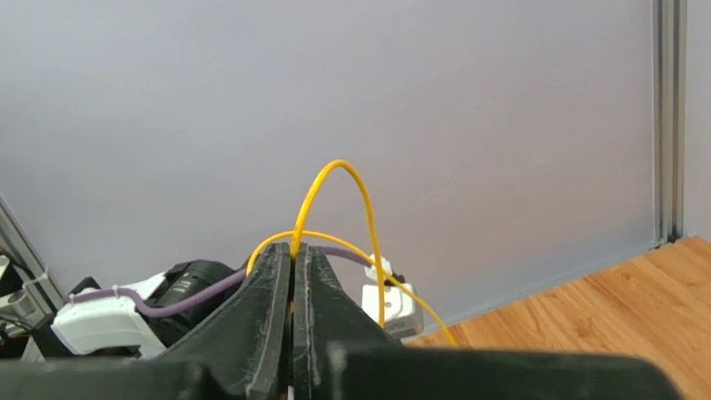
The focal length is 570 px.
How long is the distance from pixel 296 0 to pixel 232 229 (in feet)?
1.18

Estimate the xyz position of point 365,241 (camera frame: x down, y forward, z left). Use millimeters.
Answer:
(69, 953, -13)

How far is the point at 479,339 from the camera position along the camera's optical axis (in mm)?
960

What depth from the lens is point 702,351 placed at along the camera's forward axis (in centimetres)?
85.0

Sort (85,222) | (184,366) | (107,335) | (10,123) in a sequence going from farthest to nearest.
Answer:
(85,222), (10,123), (107,335), (184,366)

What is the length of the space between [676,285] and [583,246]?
156 mm

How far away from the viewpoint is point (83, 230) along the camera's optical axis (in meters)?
0.82

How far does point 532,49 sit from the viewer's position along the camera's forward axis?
870 mm

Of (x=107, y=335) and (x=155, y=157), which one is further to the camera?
(x=155, y=157)

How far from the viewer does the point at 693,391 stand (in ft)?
2.63

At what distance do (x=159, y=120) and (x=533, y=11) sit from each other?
1.830 feet

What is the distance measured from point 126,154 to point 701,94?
858 mm

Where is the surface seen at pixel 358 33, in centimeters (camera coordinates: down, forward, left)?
(-23.3, 79.1, -0.2)

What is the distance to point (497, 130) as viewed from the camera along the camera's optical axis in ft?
3.02

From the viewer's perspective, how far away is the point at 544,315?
97.2 centimetres

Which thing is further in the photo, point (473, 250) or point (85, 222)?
point (473, 250)

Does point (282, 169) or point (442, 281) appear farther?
point (442, 281)

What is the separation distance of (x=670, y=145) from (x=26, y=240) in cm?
103.6

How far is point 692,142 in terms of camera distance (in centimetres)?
96.5

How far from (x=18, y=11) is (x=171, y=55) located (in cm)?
19.5

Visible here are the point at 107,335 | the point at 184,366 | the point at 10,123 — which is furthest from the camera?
the point at 10,123

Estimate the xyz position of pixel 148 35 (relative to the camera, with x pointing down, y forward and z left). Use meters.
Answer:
(-0.217, 0.719, 0.273)

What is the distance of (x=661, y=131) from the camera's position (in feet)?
3.23
